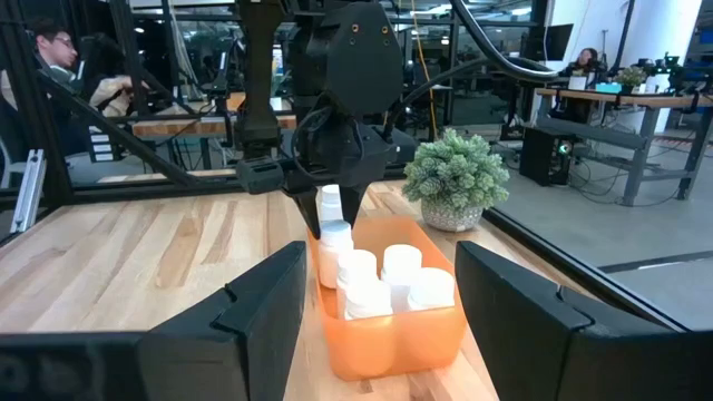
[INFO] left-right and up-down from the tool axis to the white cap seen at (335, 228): left: 31 millimetres / down: 117 millimetres
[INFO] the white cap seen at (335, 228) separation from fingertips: 297 millimetres
